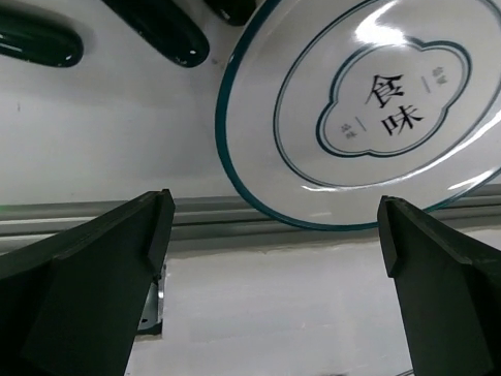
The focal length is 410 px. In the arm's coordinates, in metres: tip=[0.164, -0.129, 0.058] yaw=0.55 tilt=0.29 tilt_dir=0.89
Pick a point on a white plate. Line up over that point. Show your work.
White plate: pixel (424, 61)
Going straight down, the gripper lands at: (249, 128)
Error right in the image ≈ 0.082 m
Error up in the image ≈ 0.019 m
Image right, in the arm's axes = (cos(yaw), sin(yaw)) = (cos(0.55), sin(0.55)) = (0.853, 0.523)
Image up, in the arm's axes = (-sin(yaw), cos(yaw)) = (-0.523, 0.853)
Move = error right * image right + error up * image up = 0.082 * (0.853, 0.523) + 0.019 * (-0.523, 0.853) = (0.060, 0.059) m
New position = tip + move = (0.164, -0.129) + (0.060, 0.059) = (0.224, -0.070) m
Distance to move = sqrt(0.060^2 + 0.059^2) = 0.084 m
Lined up before the move (within 0.02 m)? 0.084 >= 0.02, so no
